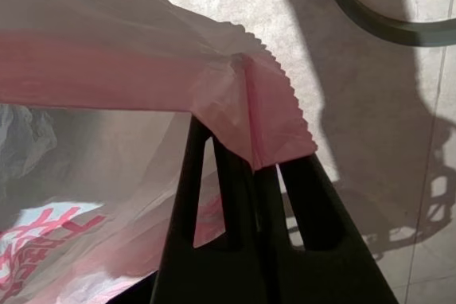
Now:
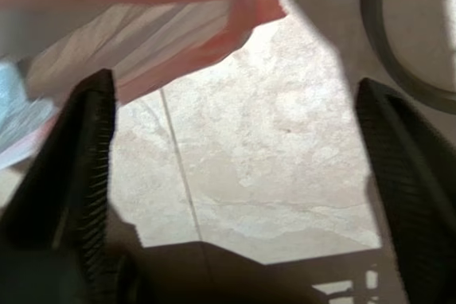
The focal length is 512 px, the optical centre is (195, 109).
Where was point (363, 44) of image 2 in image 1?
out of view
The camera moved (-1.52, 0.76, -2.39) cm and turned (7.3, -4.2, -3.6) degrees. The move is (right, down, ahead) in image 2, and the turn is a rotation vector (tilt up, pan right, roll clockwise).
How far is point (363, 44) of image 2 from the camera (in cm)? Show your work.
Same point in image 1: out of view, so can't triangulate
Estimated depth ≈ 43.9 cm
